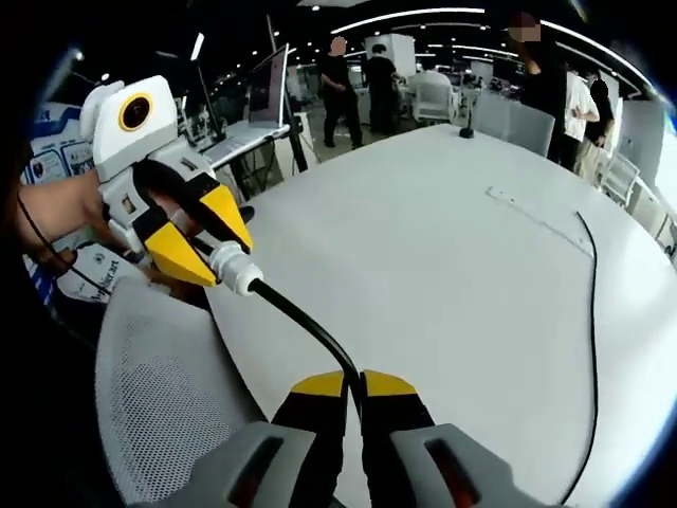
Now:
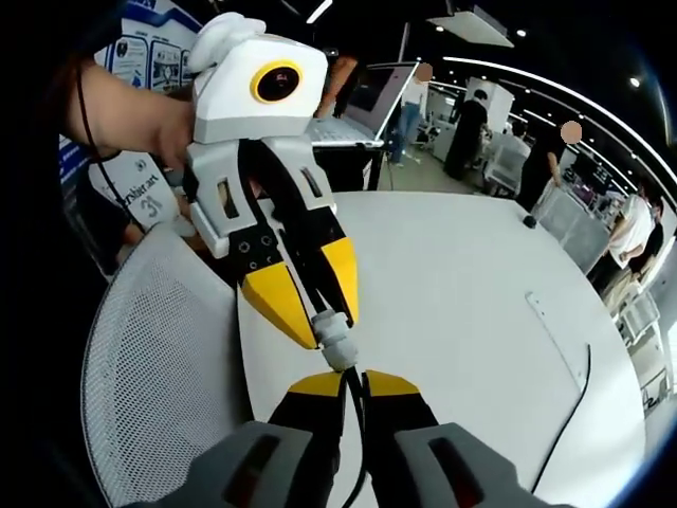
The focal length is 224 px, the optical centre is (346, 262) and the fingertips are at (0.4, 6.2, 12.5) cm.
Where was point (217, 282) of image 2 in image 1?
[191, 309]
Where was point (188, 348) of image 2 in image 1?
[182, 370]
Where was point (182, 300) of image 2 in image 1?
[163, 334]
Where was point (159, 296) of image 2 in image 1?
[141, 339]
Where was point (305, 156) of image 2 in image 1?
[181, 150]
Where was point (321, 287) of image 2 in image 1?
[209, 230]
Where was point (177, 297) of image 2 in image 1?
[158, 334]
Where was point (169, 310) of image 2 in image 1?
[155, 347]
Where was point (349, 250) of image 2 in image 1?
[227, 194]
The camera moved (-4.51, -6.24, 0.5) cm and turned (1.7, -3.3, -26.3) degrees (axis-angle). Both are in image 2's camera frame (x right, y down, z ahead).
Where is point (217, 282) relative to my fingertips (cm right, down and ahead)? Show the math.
Match in image 1: (191, 309)
Lens distortion: too large to triangulate
Depth by eye: about 29.3 cm
Right of the camera: about -19.3 cm
Down from the camera: about 2.8 cm
From the fingertips = (right, down, depth) - fingertips = (-19.3, 2.8, 29.3) - (0.4, 6.2, 12.5) = (-19.7, -3.4, 16.8) cm
Between the fingers? no
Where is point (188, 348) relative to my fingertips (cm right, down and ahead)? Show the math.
Match in image 1: (182, 370)
Lens distortion: too large to triangulate
Depth by eye: about 20.0 cm
Right of the camera: about -18.5 cm
Down from the camera: about 10.0 cm
From the fingertips = (right, down, depth) - fingertips = (-18.5, 10.0, 20.0) - (0.4, 6.2, 12.5) = (-18.9, 3.8, 7.5) cm
Between the fingers? no
